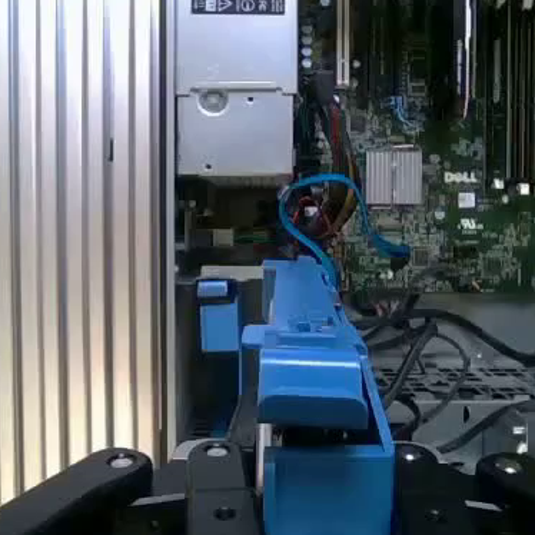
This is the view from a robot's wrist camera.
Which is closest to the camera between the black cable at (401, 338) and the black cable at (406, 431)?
The black cable at (406, 431)
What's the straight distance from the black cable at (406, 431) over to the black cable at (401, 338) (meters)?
0.100 m
